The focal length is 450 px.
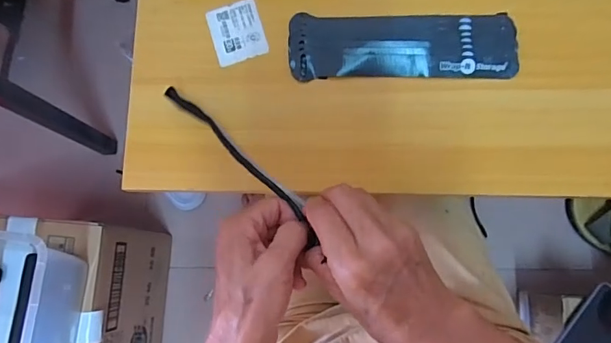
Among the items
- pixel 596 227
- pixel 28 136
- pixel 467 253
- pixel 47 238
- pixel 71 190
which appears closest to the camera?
pixel 467 253

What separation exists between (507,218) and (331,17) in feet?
1.983

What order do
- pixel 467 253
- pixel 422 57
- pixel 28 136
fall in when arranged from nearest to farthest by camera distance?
pixel 422 57 → pixel 467 253 → pixel 28 136

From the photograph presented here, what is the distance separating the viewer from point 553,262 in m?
0.855

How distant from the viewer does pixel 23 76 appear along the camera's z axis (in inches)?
41.39

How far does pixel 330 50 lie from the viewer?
0.422 metres

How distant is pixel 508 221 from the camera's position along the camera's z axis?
2.832 feet

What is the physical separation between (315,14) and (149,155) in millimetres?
204

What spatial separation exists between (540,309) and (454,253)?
39.4cm

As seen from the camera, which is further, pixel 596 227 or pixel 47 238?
pixel 596 227

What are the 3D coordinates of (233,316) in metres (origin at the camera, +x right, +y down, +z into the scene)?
(-0.043, 0.087, 0.266)

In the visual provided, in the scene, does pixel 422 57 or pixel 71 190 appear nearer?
pixel 422 57

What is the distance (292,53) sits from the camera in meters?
0.427

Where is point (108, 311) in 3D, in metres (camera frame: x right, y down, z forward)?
(-0.297, 0.210, 0.661)

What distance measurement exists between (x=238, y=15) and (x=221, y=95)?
0.082 m

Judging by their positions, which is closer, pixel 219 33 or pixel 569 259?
pixel 219 33

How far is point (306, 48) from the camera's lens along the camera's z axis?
0.422 metres

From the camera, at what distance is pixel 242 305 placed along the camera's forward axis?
265 millimetres

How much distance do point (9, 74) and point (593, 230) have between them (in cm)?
126.1

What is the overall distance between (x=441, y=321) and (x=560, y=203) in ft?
2.284

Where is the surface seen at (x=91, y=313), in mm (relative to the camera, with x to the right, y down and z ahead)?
(-299, 197, 611)

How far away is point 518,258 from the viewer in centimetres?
86.1

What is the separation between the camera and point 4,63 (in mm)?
1014
